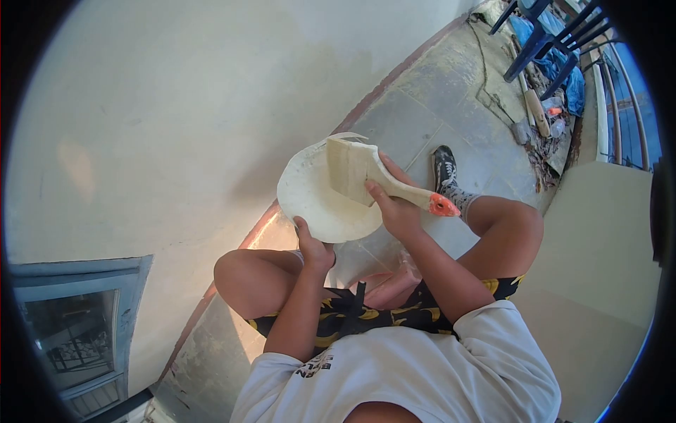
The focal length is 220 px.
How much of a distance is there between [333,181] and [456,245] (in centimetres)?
60.9

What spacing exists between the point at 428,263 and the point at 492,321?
141mm

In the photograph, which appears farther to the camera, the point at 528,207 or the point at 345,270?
the point at 345,270

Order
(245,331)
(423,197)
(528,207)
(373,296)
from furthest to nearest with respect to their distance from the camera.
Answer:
(245,331) → (373,296) → (528,207) → (423,197)

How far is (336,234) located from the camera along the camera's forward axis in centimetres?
42.9

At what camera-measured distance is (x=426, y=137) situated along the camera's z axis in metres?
0.766

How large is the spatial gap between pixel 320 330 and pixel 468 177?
0.748 meters

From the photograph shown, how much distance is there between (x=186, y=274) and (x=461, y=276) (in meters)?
0.692

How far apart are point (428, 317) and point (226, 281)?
41.7cm

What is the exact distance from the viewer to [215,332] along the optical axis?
85.5cm

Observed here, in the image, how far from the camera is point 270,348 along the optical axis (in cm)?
33.0

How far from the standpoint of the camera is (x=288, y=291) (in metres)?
0.409

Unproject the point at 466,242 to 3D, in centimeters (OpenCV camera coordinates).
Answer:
(47.8, 11.1, 69.7)

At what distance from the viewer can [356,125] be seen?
0.800 m

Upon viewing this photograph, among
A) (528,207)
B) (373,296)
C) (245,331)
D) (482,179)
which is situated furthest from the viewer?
(245,331)

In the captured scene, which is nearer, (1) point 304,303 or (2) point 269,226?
(1) point 304,303

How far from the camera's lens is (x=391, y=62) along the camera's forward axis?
0.617m

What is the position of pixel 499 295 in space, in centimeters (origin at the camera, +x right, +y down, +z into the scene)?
(32.0, 16.4, 31.6)

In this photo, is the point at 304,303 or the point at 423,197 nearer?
the point at 423,197

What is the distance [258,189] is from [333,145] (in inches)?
13.66

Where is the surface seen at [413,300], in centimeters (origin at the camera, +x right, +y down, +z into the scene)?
(17.1, 19.9, 44.3)

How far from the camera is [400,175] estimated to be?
0.957 ft

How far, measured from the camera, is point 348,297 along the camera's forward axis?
1.579 feet
